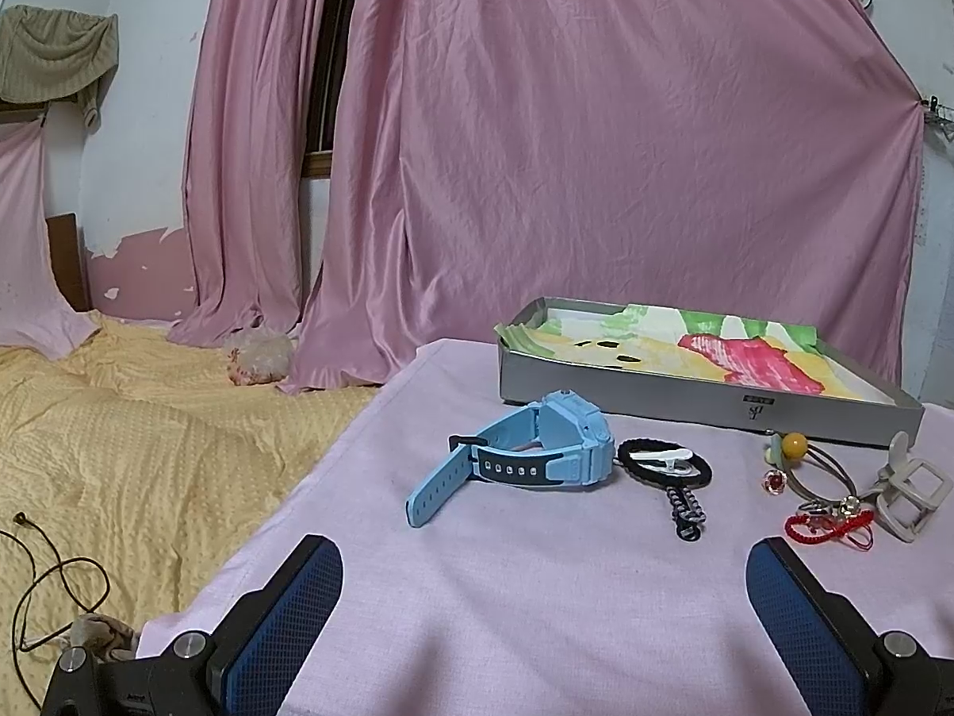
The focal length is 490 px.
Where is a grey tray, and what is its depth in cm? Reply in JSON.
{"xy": [621, 391], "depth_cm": 32.5}
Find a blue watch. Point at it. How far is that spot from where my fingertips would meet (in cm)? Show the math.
Where the fingertips would meet: pixel (544, 530), depth ≈ 13.1 cm
Blue watch: pixel (572, 452), depth ≈ 23.4 cm
Ahead = object depth - fingertip depth = 23.4 - 13.1 = 10.3 cm
Right of the fingertips ≈ 1.3 cm
Down from the fingertips ≈ -1.1 cm
Distance = √(ahead² + right² + down²) = √(10.3² + 1.3² + (-1.1)²) = 10.4 cm
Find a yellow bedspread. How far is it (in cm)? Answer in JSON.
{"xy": [145, 463], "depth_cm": 60.6}
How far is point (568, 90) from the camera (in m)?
0.990
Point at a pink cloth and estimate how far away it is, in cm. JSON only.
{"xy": [616, 80], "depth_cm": 98.1}
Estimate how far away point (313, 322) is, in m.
1.133
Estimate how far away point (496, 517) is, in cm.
22.0
